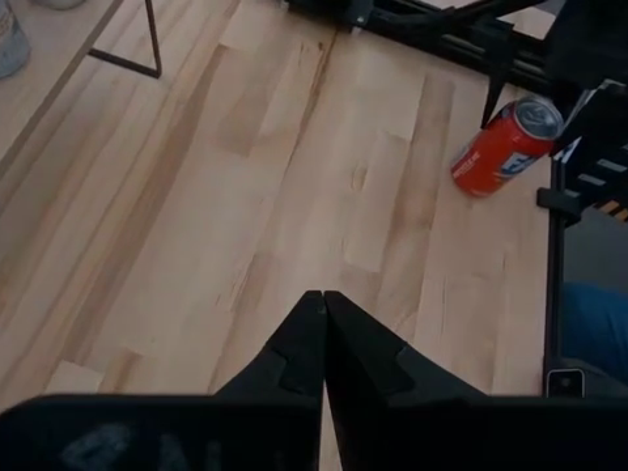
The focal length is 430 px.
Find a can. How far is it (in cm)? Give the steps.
Position in the image: (514, 139)
Opposite edges: (489, 123), (523, 169)
Apparent size = sqrt((523 - 489)**2 + (169 - 123)**2) = 57 px
True size ~ 6.0 cm
Distance = focal length * true size / apparent size = 430 * 6.0 / 57 = 45.3 cm
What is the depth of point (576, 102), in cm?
57.8
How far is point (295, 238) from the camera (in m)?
0.47
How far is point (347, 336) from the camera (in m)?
0.08
